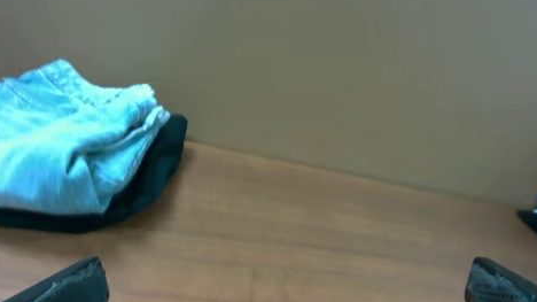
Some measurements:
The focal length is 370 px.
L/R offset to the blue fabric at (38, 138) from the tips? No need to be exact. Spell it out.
Two hundred twenty-five millimetres to the left
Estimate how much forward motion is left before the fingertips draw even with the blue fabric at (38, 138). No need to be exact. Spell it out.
Two hundred twenty-eight millimetres
